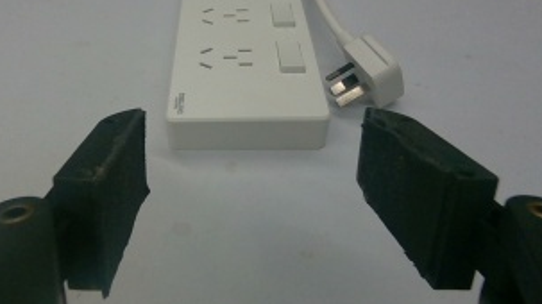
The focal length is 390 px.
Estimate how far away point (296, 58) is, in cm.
22.7
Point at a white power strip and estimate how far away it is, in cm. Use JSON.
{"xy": [247, 99], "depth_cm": 20.9}
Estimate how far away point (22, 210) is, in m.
0.07
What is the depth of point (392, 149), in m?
0.09
